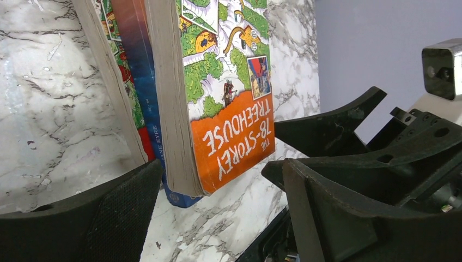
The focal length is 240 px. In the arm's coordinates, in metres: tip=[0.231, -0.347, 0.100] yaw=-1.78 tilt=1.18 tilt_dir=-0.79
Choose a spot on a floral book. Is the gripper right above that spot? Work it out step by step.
Floral book: at (212, 63)
Where the gripper would land: (203, 161)
Error right in the picture ≈ 0.013 m
Error up in the picture ≈ 0.070 m
Picture right, in the arm's axes = (cos(yaw), sin(yaw)) = (cos(-1.78), sin(-1.78)) = (-0.208, -0.978)
Picture up, in the arm's axes = (-sin(yaw), cos(yaw)) = (0.978, -0.208)
Move = error right × picture right + error up × picture up = 0.013 × (-0.208, -0.978) + 0.070 × (0.978, -0.208) = (0.066, -0.027) m
Target = tip + move = (0.231, -0.347) + (0.066, -0.027) = (0.297, -0.374) m
Distance to move = √(0.066² + (-0.027)²) = 0.071 m
Lined up (within 0.02 m)? 0.071 ≥ 0.02, so no
